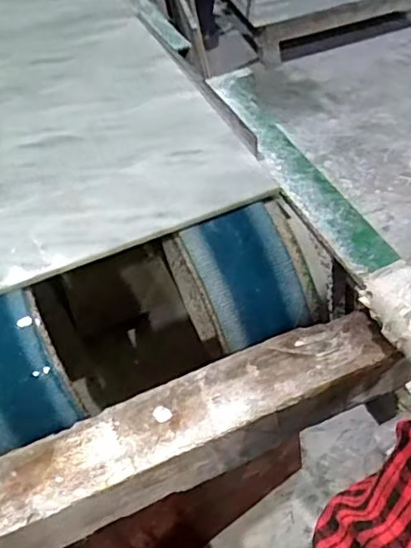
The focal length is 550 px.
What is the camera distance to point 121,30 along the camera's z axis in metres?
1.112

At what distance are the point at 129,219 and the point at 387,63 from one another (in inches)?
87.17

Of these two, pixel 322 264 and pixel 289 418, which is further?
pixel 322 264

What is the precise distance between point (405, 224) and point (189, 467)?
1349mm

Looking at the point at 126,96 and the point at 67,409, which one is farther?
the point at 126,96

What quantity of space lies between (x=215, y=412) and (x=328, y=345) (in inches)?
6.26

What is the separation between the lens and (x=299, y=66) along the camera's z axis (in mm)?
2671

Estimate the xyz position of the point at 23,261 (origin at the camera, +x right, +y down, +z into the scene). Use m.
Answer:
(-0.209, -0.009, 0.682)

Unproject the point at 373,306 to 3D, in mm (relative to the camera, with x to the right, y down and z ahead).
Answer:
(183, 36, 585)

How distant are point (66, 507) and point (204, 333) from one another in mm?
395

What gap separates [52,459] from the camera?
606mm

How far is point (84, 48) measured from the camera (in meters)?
1.080

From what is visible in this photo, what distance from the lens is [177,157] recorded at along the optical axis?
785mm

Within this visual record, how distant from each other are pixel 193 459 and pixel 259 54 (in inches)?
98.11

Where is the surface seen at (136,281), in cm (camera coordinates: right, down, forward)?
(-18.2, 2.9, 153.2)

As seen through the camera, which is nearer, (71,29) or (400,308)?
(400,308)

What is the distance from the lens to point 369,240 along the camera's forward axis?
2.160ft

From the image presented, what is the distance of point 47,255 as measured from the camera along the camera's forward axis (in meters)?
0.679

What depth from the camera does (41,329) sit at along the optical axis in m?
0.651

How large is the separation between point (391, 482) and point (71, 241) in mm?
542

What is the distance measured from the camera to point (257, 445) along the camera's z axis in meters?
0.640

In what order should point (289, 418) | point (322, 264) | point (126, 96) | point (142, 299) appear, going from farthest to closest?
point (142, 299), point (126, 96), point (322, 264), point (289, 418)

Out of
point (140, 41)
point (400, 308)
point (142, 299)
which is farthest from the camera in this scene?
point (142, 299)
